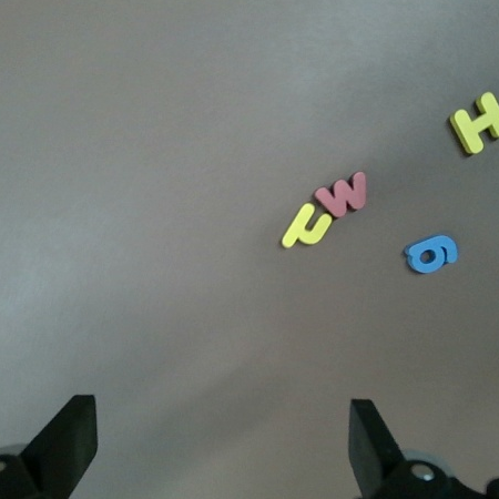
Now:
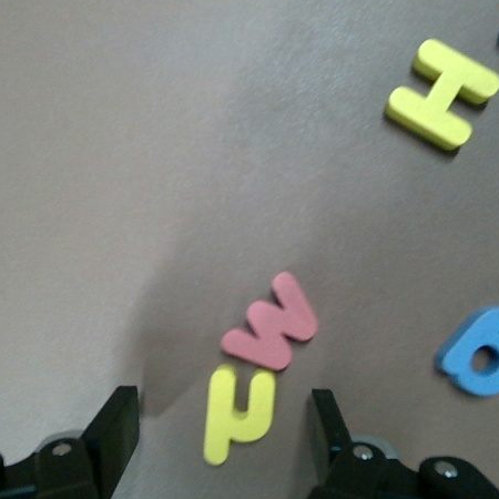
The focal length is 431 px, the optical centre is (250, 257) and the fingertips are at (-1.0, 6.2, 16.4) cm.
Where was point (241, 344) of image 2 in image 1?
[324, 196]
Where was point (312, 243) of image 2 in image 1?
[379, 166]
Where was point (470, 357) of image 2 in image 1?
[421, 252]
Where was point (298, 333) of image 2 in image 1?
[354, 204]
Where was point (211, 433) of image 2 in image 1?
[290, 231]
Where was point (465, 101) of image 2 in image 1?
[488, 133]
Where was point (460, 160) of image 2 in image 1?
[469, 160]
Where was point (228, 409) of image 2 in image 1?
[304, 224]
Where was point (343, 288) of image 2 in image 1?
[383, 194]
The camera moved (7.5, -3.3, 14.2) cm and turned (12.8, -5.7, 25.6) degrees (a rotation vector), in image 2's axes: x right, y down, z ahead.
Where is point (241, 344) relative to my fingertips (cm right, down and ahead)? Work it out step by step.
Same point in image 1: (324, 196)
Lens distortion: small
With the camera's turn undone = (324, 196) rotated by (-12.8, 5.7, -25.6) degrees = (353, 254)
Parallax in x = 353 − 241 = 112 px
Pixels from centre = 353 − 250 = 103 px
Depth = (focal length × move right − pixels from centre × move ahead) / parallax = (431 × 7.5 − 103 × 14.2) / 112 = (3232.5 − 1462.6) / 112 = 1769.9 / 112 = 15.8 cm
Right of the camera = (x − centre x) × depth / focal length = (241 − 250) × 15.8 / 431 = -0.3 cm
Down from the camera = (y − centre y) × depth / focal length = (344 − 257) × 15.8 / 431 = 3.2 cm
Offset = (right, down, depth) − fingertips = (-0.3, 3.2, 15.8) − (-1.0, 6.2, 16.4) = (0.7, -3.0, -0.6) cm
Between the fingers? no
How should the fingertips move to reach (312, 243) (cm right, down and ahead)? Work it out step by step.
Same point in image 1: (379, 166)
Lens distortion: small
With the camera's turn undone = (379, 166) rotated by (-12.8, 5.7, -25.6) degrees = (389, 204)
Parallax in x = 389 − 312 = 77 px
Pixels from centre = 389 − 250 = 139 px
Depth = (focal length × move right − pixels from centre × move ahead) / parallax = (431 × 7.5 − 139 × 14.2) / 77 = (3232.5 − 1973.8) / 77 = 1258.7 / 77 = 16.3 cm
Right of the camera = (x − centre x) × depth / focal length = (312 − 250) × 16.3 / 431 = 2.3 cm
Down from the camera = (y − centre y) × depth / focal length = (243 − 257) × 16.3 / 431 = -0.5 cm
Offset = (right, down, depth) − fingertips = (2.3, -0.5, 16.3) − (-1.0, 6.2, 16.4) = (3.3, -6.7, -0.1) cm
Between the fingers? no
